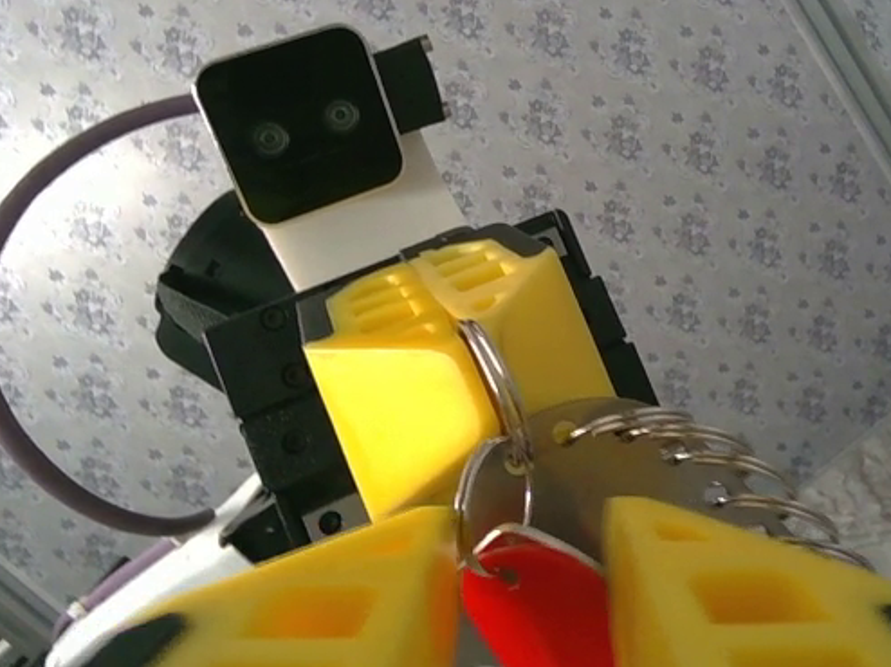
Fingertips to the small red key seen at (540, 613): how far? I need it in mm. 10 mm
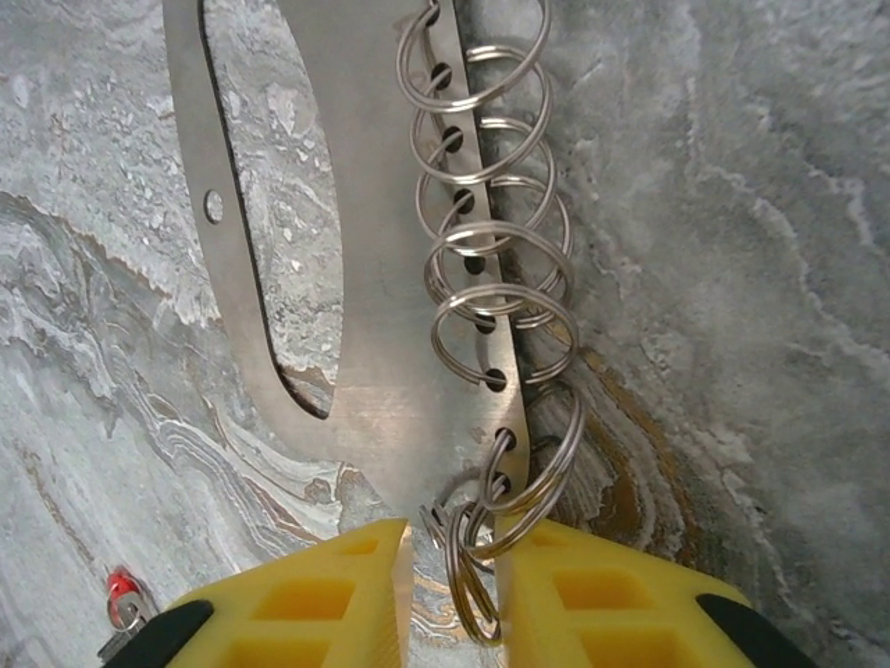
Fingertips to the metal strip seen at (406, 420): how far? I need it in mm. 25 mm
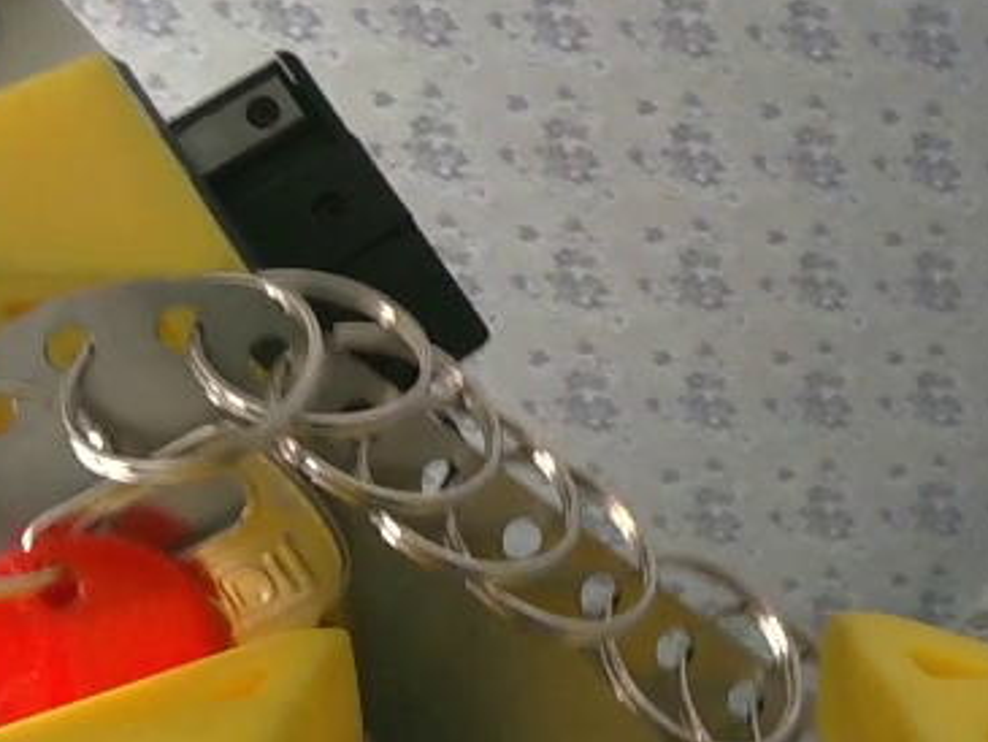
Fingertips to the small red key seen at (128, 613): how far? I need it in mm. 39 mm
